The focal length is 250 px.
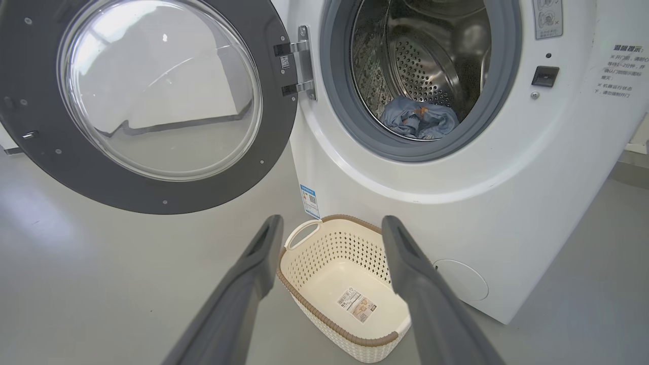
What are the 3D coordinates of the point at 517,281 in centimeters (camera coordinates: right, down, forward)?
(29.9, 15.5, 37.2)

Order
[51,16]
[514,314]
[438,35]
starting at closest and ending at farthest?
1. [51,16]
2. [514,314]
3. [438,35]

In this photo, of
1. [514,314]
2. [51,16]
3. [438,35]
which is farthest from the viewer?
[438,35]

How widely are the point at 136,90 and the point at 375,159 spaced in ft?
1.306

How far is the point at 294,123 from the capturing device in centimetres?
58.8

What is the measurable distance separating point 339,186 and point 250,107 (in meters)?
0.268

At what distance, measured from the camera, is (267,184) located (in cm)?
94.1

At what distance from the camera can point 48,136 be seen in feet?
1.056

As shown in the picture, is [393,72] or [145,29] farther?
[393,72]

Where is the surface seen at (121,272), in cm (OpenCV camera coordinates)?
(-55.7, 25.5, 67.6)

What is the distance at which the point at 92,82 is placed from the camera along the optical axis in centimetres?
30.5

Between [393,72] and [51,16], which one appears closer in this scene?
[51,16]

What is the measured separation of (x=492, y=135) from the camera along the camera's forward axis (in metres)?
0.324

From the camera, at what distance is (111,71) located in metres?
0.311

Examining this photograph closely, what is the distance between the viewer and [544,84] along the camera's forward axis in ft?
0.855

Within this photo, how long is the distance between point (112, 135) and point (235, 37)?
8.77 inches

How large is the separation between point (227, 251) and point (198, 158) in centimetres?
39.0

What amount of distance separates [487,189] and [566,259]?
1.346 ft

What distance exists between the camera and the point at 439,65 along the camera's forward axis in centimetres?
59.6

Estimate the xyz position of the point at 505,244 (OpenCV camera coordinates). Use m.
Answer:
(0.269, 0.093, 0.359)

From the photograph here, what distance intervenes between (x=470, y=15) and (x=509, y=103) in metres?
0.342

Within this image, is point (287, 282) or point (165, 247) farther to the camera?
point (165, 247)

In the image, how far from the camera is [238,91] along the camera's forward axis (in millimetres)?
408
